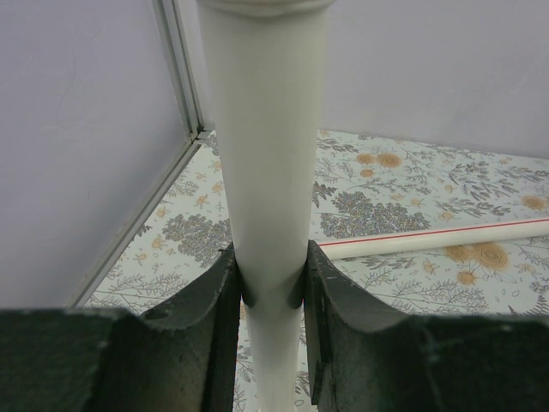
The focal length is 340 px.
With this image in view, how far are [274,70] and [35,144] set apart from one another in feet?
1.375

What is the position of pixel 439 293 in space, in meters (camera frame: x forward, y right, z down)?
(0.399, 0.191, 0.103)

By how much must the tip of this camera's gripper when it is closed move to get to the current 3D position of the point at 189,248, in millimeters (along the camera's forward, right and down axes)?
(305, -120, 36)

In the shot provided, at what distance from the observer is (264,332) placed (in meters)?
0.137

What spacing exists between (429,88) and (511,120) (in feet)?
0.478

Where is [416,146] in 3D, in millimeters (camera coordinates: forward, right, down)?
(603, 246, -109)

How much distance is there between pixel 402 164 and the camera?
568 millimetres

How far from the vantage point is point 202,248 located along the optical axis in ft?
1.488

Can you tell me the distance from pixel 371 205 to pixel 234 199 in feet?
1.442

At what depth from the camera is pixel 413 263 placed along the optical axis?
0.429 metres

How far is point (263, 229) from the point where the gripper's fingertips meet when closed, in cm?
5.8

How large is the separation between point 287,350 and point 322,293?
0.231ft

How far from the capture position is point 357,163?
573 millimetres

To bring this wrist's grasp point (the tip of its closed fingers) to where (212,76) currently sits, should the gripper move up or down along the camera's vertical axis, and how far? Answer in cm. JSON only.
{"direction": "up", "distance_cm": 4.6}

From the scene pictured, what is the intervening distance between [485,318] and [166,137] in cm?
65.2

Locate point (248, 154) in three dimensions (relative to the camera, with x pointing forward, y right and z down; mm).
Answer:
(77, -7, -12)

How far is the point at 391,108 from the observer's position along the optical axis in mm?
587

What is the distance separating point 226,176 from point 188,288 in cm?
3.4

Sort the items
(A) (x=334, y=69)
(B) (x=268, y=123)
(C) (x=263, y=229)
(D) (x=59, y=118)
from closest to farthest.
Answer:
(B) (x=268, y=123) < (C) (x=263, y=229) < (D) (x=59, y=118) < (A) (x=334, y=69)

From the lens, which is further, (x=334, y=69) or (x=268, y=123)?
(x=334, y=69)

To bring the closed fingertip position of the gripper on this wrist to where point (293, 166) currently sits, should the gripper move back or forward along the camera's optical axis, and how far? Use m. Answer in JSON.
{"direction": "back", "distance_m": 0.069}

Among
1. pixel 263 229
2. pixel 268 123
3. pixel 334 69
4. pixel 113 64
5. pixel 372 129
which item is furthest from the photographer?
pixel 372 129

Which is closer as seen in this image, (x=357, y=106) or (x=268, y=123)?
(x=268, y=123)

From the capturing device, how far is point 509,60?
0.492 metres

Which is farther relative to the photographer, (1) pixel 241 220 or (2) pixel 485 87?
(2) pixel 485 87

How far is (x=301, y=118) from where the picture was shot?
72mm

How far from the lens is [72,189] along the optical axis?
0.436 metres
